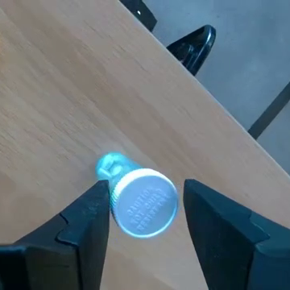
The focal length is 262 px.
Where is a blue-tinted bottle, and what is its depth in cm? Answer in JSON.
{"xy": [143, 204], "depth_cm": 9.4}
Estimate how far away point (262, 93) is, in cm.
127.2
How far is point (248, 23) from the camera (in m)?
1.20
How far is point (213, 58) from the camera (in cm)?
118.2
